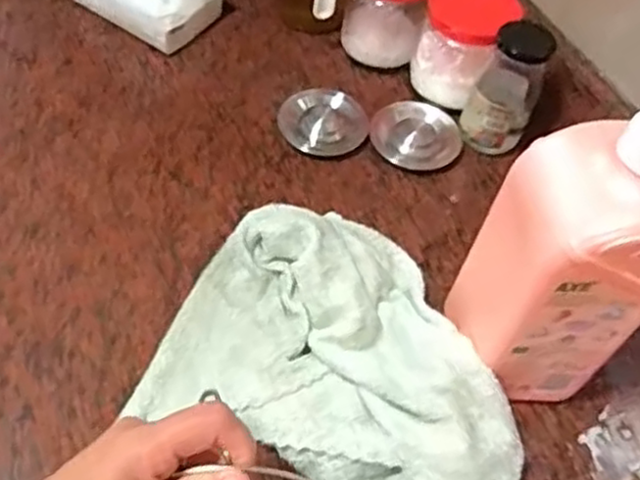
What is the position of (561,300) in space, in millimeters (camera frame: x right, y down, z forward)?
(135, 33, 422)

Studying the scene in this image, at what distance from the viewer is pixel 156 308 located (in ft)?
1.804

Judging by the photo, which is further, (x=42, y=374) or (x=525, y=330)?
(x=42, y=374)

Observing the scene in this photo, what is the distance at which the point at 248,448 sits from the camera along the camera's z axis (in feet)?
1.140

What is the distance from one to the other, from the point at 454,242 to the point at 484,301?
0.450ft

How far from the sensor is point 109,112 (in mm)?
665

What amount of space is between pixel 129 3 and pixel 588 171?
500 mm

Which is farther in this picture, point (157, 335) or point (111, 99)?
point (111, 99)

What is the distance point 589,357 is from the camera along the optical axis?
481mm

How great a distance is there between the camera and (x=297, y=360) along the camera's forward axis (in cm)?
51.0

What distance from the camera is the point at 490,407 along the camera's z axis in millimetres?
482

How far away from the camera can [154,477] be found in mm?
327

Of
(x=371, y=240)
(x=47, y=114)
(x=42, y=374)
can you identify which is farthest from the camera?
(x=47, y=114)

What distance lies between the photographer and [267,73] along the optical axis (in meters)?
0.722

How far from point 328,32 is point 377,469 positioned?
18.45 inches

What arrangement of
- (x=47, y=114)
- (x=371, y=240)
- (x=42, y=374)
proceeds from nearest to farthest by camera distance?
(x=42, y=374), (x=371, y=240), (x=47, y=114)

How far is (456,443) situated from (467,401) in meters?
0.032

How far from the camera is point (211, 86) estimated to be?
0.707 m

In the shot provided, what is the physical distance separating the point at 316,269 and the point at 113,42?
37.3 cm

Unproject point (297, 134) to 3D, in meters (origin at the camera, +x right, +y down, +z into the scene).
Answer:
(-0.022, -0.101, 0.671)

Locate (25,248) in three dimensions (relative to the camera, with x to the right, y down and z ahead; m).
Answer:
(-0.242, 0.007, 0.565)

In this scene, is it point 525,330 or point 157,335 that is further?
point 157,335

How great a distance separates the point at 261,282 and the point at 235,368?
0.074m
